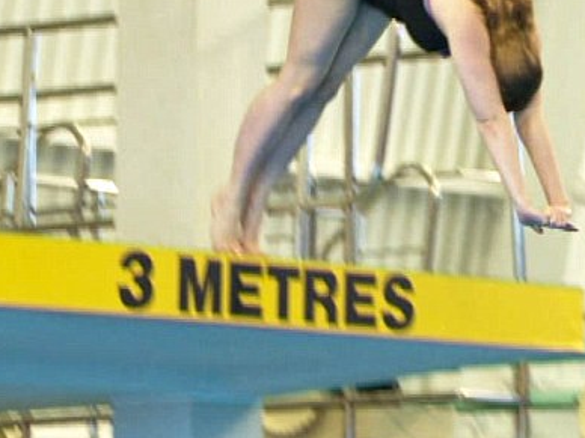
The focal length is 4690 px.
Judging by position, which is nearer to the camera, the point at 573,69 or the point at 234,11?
the point at 234,11

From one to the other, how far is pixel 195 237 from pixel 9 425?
3629 millimetres

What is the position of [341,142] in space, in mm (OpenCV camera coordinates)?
(297, -465, 28355)

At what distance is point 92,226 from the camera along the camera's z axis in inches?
642

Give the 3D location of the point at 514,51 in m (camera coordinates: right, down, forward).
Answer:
(0.59, -0.44, 12.43)

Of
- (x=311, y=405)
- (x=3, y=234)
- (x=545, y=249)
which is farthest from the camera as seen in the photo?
(x=545, y=249)

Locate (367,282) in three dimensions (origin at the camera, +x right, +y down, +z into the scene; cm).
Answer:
(21, 18, 1312)

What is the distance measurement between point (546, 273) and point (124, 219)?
1365 cm

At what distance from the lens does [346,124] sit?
655 inches

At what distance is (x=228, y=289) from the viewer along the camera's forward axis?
1245cm

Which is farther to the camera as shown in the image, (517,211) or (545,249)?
(545,249)

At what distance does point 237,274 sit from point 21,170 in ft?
13.0

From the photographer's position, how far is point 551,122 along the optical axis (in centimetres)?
2944

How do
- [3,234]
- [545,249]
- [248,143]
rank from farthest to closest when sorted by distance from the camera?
[545,249] > [248,143] > [3,234]

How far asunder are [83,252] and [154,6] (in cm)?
374

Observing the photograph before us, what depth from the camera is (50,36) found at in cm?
2611

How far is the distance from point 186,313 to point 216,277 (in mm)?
296

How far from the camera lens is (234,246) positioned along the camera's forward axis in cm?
1355

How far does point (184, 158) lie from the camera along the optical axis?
606 inches

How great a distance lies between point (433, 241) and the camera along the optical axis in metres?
16.5

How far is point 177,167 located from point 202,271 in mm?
3064

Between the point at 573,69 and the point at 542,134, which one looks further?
the point at 573,69

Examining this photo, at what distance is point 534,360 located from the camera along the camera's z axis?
14656 mm
